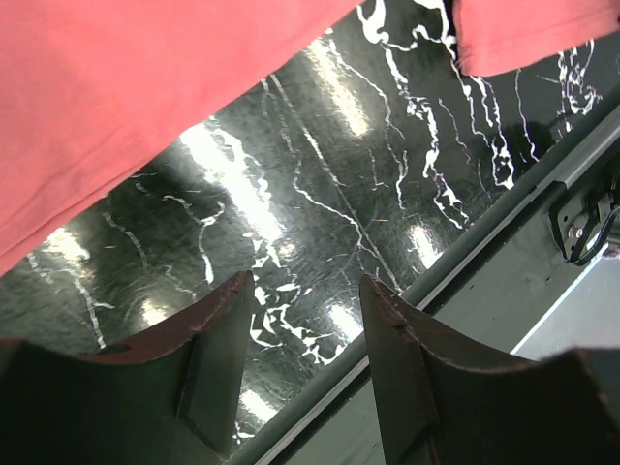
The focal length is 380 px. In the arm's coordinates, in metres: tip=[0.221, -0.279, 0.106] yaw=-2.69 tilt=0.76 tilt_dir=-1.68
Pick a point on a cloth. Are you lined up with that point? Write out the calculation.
Cloth: at (505, 36)
Going straight down, the gripper lands at: (238, 233)
Gap right in the image ≈ 0.206 m
Gap up in the image ≈ 0.134 m
Image right, in the arm's axes = (cos(yaw), sin(yaw)) = (cos(-2.69), sin(-2.69)) = (-0.900, -0.436)
Image up, in the arm's axes = (-sin(yaw), cos(yaw)) = (0.436, -0.900)
Move = gap right * image right + gap up * image up = 0.206 * (-0.900, -0.436) + 0.134 * (0.436, -0.900) = (-0.127, -0.210) m
Target = tip + move = (0.221, -0.279) + (-0.127, -0.210) = (0.094, -0.489) m
Distance to move = sqrt((-0.127)^2 + (-0.210)^2) = 0.245 m
Lined up (within 0.02 m)? 0.245 >= 0.02, so no
